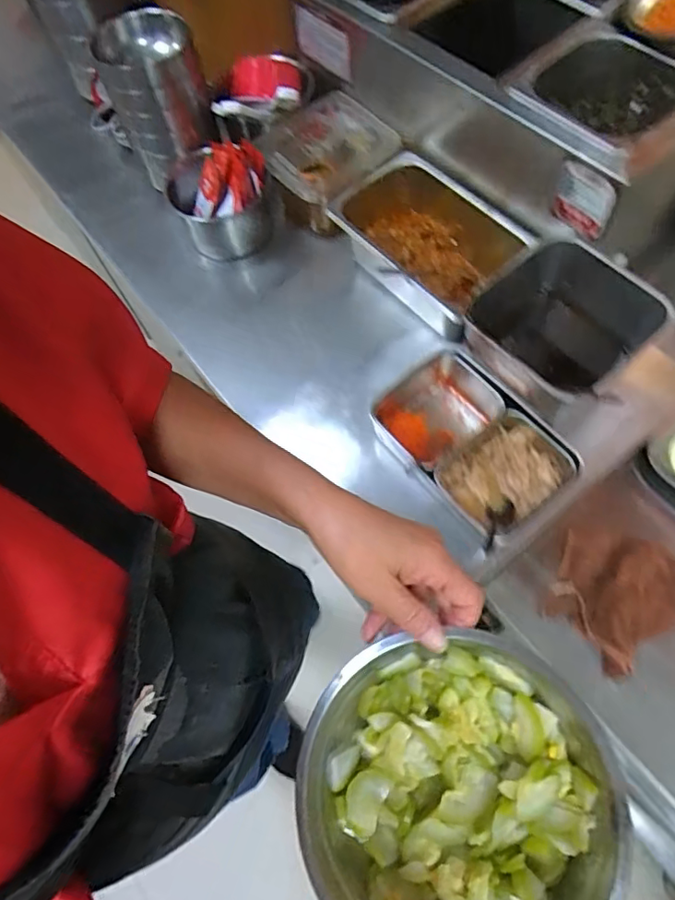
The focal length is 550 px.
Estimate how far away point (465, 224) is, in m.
0.705
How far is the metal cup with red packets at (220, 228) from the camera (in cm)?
84.5
